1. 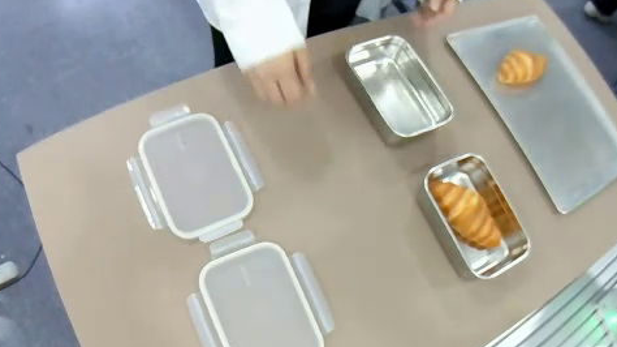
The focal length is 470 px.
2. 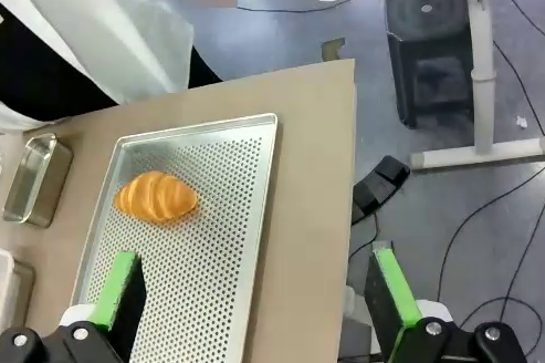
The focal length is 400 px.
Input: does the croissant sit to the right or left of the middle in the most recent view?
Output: left
